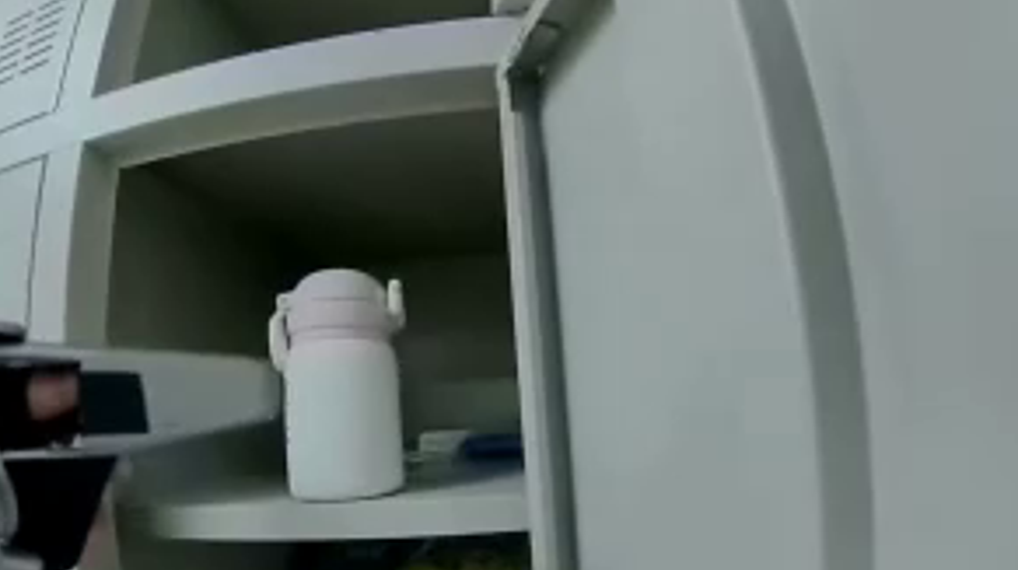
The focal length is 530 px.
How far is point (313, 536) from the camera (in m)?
0.268
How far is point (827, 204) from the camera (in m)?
0.095
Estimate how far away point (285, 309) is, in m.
0.298
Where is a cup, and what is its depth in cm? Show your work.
Pixel: (337, 386)
Endpoints: (337, 271), (337, 501)
Span in pixels = 501 - 271 = 230 px
Real span ≈ 13.2 cm
Distance from the camera = focal length · real span / span in pixels = 530 · 13.2 / 230 = 30.4 cm
